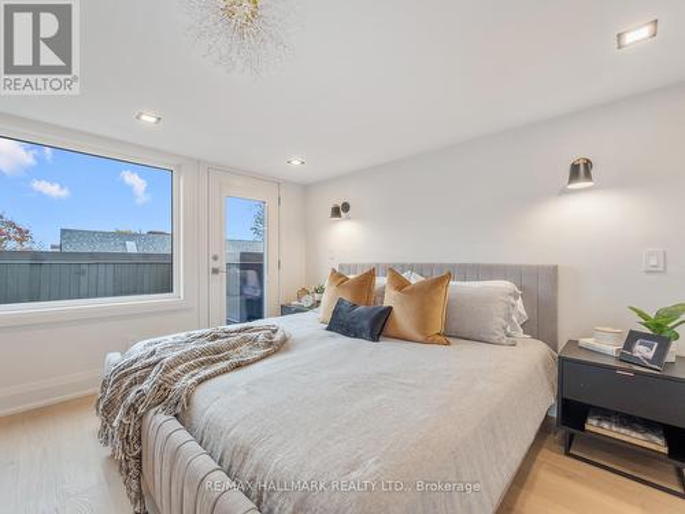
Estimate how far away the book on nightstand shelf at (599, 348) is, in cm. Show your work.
Edge pixels: (578, 340), (619, 352)
Physical size ≈ 26.2 cm
Apparent size = √((619 - 578)² + (352 - 340)²) = 43 px
Focal length ≈ 310 px
Depth = focal length × physical size / apparent size = 310 × 26.2 / 43 = 188.9 cm
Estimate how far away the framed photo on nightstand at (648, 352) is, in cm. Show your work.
Edge pixels: (623, 343), (668, 355)
Physical size ≈ 25.1 cm
Apparent size = √((668 - 623)² + (355 - 343)²) = 47 px
Depth = focal length × physical size / apparent size = 310 × 25.1 / 47 = 165.6 cm
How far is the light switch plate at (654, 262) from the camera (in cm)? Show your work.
Edge pixels: (654, 249), (654, 273)
Physical size ≈ 14.5 cm
Apparent size = 273 - 249 = 24 px
Depth = focal length × physical size / apparent size = 310 × 14.5 / 24 = 187.3 cm
